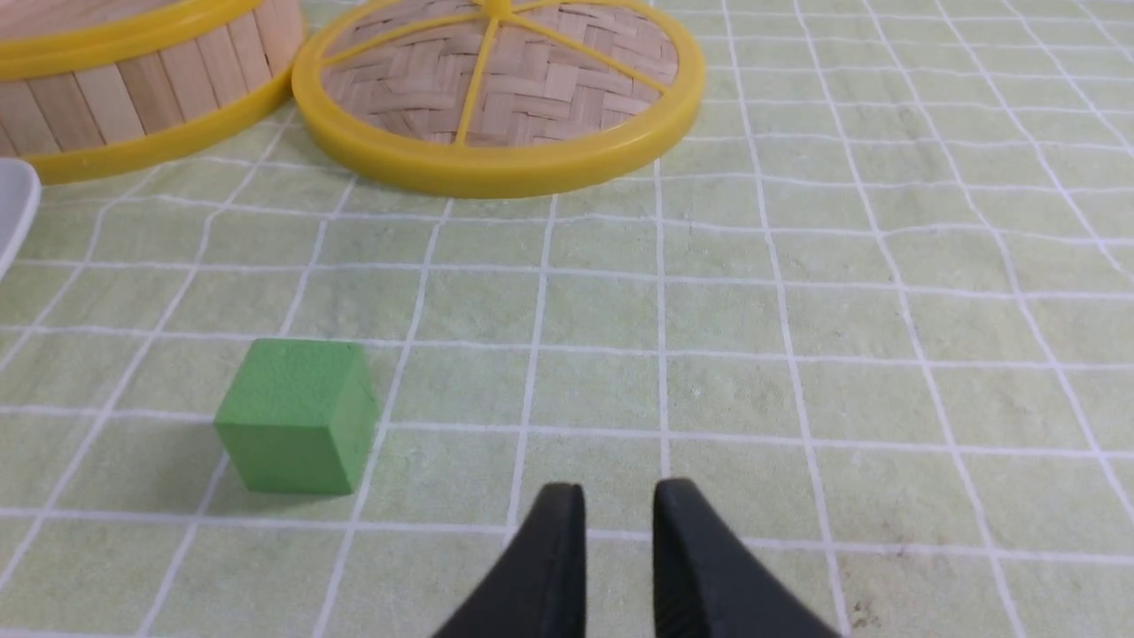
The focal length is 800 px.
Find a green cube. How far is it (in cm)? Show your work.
Pixel: (297, 415)
Endpoints: (217, 413), (377, 420)
Apparent size = √((377 - 217)² + (420 - 413)²) = 160 px
Actual size ≈ 5.1 cm
Distance from the camera = focal length × actual size / apparent size = 800 × 5.1 / 160 = 25.5 cm
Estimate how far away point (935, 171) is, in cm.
38.4
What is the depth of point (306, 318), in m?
0.313
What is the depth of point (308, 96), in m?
0.405
